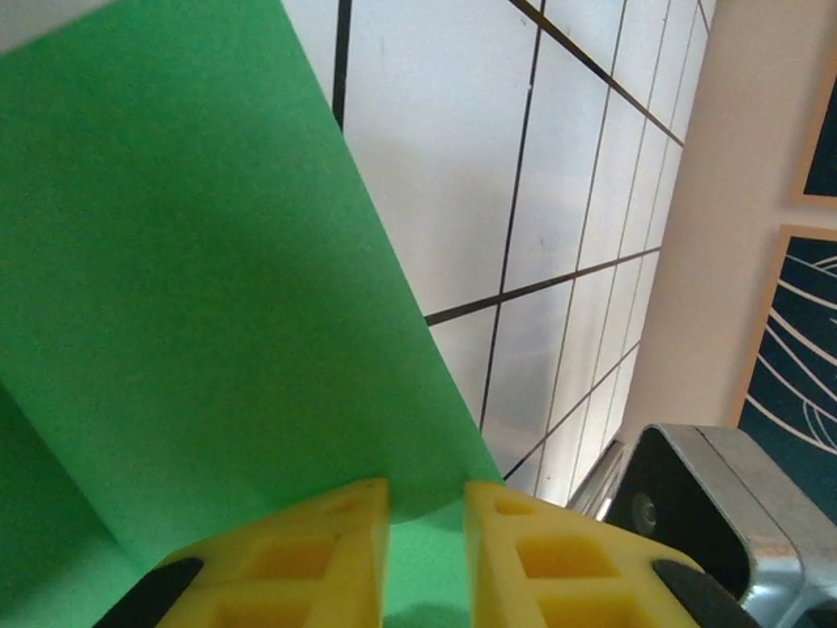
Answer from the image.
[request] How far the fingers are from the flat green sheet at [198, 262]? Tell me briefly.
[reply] 57 mm, roughly.
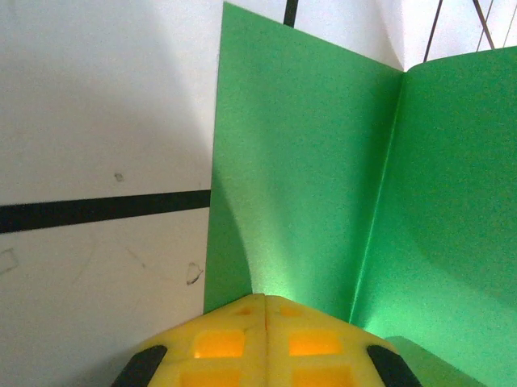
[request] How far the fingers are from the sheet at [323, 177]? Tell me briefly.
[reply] 44 mm, roughly.
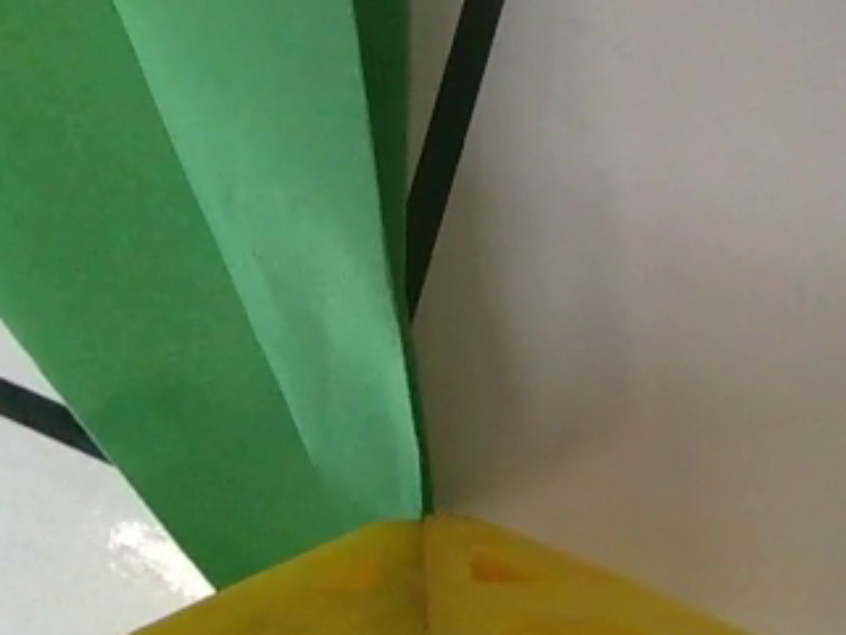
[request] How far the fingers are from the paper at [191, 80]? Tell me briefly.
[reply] 51 mm, roughly.
